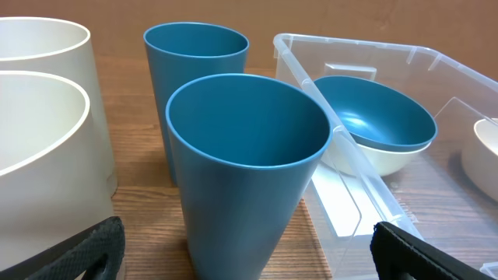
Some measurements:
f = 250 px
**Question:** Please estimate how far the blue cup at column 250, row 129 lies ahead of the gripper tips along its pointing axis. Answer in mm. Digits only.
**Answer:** 112

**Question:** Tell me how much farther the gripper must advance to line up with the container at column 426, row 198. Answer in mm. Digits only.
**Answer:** 195

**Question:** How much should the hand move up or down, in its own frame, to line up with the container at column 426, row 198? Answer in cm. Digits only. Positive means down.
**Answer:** 14.4

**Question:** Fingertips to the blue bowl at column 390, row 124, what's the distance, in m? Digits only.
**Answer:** 0.348

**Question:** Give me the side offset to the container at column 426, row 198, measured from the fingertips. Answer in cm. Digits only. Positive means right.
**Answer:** 23.4

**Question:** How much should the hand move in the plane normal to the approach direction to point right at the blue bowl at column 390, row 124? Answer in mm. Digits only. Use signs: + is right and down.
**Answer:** 206, 68

